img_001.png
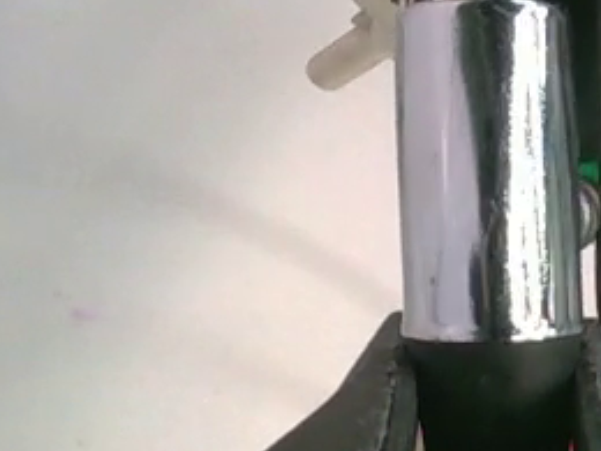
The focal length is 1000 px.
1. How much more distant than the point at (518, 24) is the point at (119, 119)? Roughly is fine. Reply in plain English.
Estimated 29 cm.
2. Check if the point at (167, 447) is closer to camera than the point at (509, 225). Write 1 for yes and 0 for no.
0
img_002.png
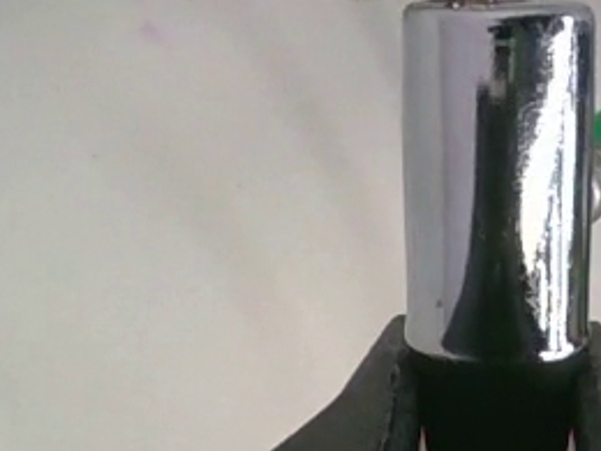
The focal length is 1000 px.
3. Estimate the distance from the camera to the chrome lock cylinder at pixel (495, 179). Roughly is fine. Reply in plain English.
Close to 11 cm.
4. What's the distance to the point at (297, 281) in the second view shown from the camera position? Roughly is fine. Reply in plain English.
About 33 cm from the camera.
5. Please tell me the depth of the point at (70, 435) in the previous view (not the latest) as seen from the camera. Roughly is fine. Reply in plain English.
Close to 35 cm.
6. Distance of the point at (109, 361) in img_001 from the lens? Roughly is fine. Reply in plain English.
I'd say 36 cm.
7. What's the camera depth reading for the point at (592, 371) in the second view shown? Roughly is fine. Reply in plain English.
Close to 11 cm.
